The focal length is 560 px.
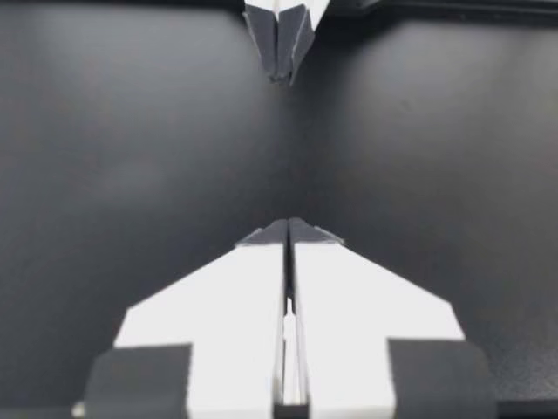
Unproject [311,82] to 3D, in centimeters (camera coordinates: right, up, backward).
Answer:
(1.4, 11.2, -50.2)

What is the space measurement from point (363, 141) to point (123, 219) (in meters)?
0.20

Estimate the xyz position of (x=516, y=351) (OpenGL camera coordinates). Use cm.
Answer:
(13.7, -9.0, -34.7)

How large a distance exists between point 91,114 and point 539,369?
0.39 m

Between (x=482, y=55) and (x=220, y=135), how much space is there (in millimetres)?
266

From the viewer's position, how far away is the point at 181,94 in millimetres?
487

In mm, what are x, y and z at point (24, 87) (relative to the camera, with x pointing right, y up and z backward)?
(-241, 106, -493)

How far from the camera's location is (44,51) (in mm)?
527

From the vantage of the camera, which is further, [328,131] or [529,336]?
[328,131]

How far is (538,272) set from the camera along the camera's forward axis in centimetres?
38.3

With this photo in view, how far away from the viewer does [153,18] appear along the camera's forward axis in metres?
0.56

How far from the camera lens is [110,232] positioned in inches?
15.62

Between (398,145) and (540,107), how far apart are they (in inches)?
5.53

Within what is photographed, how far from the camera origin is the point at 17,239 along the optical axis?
0.39m

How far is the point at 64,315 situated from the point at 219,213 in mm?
125

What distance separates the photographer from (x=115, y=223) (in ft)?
1.31

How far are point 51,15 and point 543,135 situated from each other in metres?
0.49

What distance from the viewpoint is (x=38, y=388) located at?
330mm

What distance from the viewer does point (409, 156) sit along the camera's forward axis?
17.65 inches

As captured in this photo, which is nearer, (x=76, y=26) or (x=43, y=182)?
(x=43, y=182)
